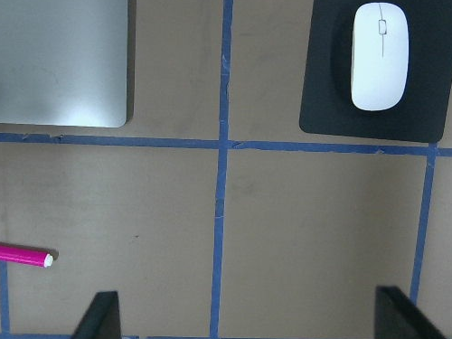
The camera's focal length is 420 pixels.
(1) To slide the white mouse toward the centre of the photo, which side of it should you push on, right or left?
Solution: right
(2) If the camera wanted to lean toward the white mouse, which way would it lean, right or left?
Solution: right
